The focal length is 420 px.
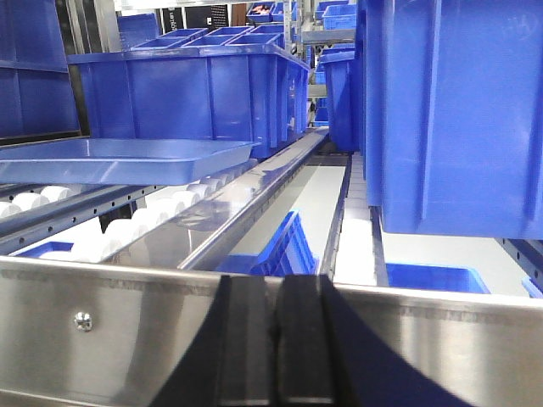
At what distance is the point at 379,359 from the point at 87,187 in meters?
0.484

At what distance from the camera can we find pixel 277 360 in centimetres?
8.2

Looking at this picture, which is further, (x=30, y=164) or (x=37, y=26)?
(x=37, y=26)

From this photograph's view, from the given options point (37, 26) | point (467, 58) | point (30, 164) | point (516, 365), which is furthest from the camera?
point (37, 26)

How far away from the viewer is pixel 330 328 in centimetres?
8.8

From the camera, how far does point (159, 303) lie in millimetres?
207

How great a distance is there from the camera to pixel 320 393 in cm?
7.3

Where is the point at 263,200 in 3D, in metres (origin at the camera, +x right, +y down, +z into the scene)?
(-0.008, 0.012, 0.434)

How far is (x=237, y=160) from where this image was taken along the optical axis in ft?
1.874

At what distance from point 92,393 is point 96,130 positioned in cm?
59.5

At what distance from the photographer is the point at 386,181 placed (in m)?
0.288

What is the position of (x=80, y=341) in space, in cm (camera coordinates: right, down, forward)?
(-9.5, 7.6, 21.1)

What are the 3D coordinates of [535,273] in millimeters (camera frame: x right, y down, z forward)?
(266, 85, 424)

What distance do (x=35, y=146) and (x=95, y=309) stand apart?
0.500 meters

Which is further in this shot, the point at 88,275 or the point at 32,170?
the point at 32,170

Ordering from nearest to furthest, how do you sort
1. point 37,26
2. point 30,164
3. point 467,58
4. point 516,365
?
point 516,365 < point 467,58 < point 30,164 < point 37,26

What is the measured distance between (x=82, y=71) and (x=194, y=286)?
0.615m

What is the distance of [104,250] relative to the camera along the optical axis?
0.912ft

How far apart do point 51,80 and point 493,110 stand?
91.5 centimetres

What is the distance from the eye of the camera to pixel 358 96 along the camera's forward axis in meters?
0.715

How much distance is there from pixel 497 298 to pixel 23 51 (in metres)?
0.957

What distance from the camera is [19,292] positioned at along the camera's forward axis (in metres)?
0.214

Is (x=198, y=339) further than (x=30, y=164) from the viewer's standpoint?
No
